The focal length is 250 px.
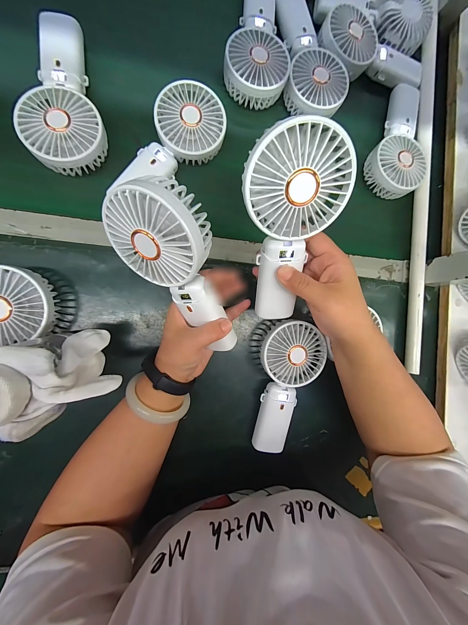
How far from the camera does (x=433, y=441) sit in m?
0.280

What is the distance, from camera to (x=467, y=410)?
1.372ft

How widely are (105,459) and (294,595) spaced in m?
0.205

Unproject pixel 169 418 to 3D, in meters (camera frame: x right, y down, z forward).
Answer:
(-0.075, 0.123, 0.292)

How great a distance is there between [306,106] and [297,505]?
1.597 ft

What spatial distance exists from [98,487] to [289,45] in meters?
0.609

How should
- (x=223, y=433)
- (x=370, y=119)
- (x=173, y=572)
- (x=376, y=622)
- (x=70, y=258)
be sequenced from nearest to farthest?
(x=376, y=622) < (x=173, y=572) < (x=70, y=258) < (x=223, y=433) < (x=370, y=119)

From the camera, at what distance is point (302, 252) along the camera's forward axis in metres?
0.247

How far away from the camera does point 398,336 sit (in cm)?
41.7

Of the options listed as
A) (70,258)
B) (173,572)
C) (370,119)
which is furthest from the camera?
(370,119)

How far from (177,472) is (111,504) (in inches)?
3.38

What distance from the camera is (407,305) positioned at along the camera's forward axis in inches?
16.14

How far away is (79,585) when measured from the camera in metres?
0.197

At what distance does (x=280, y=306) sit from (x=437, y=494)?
0.770 feet

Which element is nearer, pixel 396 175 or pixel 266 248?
pixel 266 248

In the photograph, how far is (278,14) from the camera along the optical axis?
0.357 metres

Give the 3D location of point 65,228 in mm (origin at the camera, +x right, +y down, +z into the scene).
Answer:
(-216, -107, 321)

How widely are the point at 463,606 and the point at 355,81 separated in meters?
0.605

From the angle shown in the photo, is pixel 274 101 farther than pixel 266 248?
Yes

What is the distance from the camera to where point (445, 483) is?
0.813 feet

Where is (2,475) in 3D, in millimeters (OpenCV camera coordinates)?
(-277, 194, 300)

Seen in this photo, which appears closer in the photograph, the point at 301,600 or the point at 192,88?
the point at 301,600

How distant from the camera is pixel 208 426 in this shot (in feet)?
1.124
